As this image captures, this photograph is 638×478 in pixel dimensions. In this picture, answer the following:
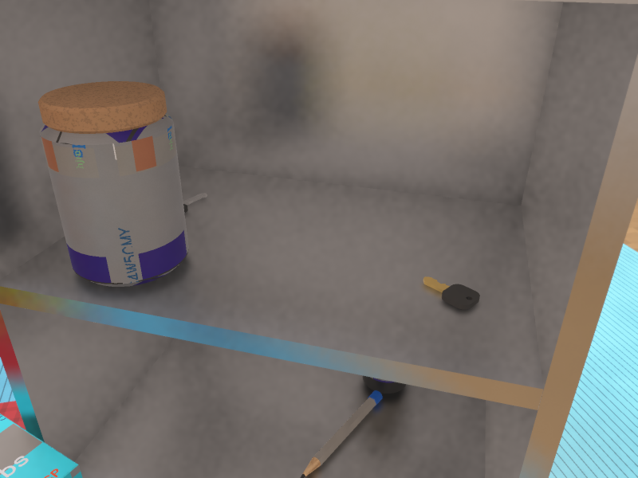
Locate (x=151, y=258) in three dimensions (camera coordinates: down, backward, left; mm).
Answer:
(13, -355, 111)

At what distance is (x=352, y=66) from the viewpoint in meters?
0.468

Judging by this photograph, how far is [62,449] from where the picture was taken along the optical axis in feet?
1.506

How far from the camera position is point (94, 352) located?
0.484 meters

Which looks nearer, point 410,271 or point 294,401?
point 410,271

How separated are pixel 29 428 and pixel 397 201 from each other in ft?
1.184

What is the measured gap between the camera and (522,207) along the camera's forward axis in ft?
1.543

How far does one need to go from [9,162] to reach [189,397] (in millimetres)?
292

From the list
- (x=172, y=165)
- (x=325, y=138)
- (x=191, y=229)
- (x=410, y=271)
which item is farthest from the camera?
(x=325, y=138)

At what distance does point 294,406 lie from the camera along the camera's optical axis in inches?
21.15

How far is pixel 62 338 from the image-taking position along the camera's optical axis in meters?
0.440

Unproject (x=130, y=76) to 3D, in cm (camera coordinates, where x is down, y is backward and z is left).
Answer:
(-14.5, -47.9, 16.8)

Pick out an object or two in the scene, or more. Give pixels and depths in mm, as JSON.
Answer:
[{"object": "key", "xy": [454, 294], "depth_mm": 353}, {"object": "pencil", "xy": [343, 432], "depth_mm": 496}, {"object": "jar", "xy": [116, 180], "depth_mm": 322}]

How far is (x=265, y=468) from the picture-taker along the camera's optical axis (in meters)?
0.474

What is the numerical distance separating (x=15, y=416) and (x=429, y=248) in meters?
0.447

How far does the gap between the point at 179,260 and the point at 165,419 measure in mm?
221

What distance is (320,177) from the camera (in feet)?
1.724

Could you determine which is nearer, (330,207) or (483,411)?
(330,207)
